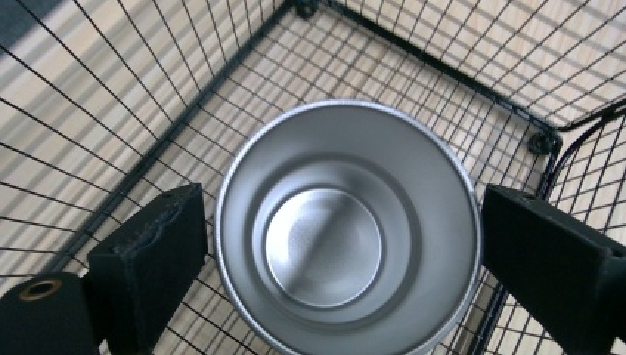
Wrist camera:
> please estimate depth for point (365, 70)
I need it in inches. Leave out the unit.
8.6
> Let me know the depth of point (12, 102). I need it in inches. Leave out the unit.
4.2
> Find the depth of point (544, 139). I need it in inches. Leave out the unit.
8.0
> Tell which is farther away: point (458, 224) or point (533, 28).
point (533, 28)
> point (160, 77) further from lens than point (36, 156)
Yes.
